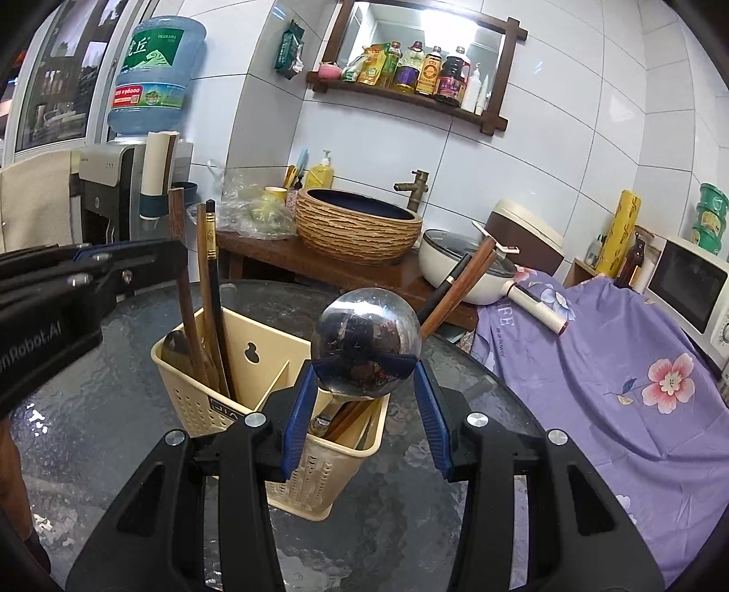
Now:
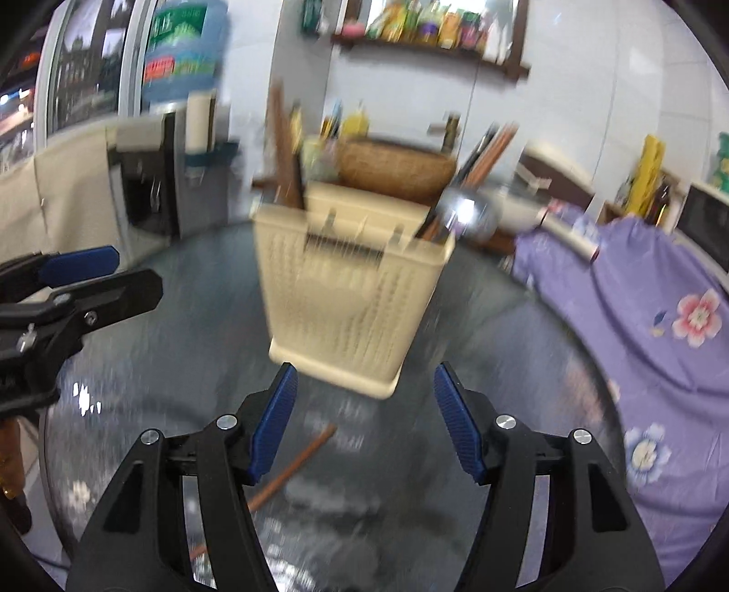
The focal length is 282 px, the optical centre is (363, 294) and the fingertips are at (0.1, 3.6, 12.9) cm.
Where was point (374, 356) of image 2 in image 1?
[303, 493]
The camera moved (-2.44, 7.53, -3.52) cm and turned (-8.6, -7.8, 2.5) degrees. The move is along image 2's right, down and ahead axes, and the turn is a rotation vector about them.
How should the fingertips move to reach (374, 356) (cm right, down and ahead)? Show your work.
Match in image 1: (303, 493)
Lens distortion: too large to triangulate
Depth: about 23.4 cm
Right of the camera: about 0.9 cm
Down from the camera: about 5.3 cm
Offset = (right, down, depth) - fingertips = (0.9, 5.3, 23.4) - (0.1, 3.6, 12.9) = (0.8, 1.7, 10.5) cm
Between the fingers? no
